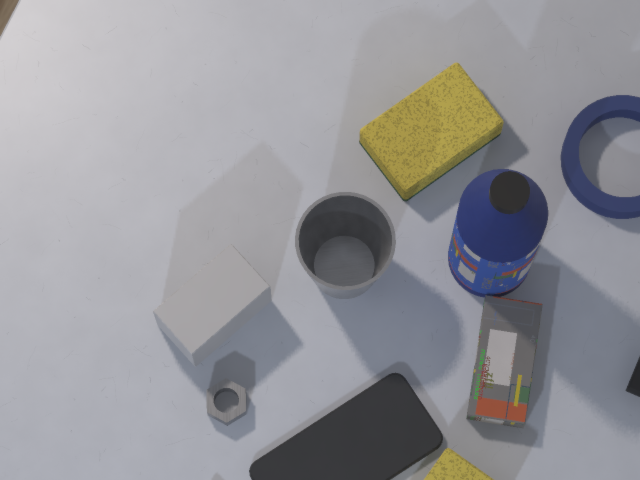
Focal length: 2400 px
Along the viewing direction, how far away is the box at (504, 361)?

196 centimeters

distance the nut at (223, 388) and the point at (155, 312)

9 centimeters

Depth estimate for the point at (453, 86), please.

200 centimeters

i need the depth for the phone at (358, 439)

196 centimeters

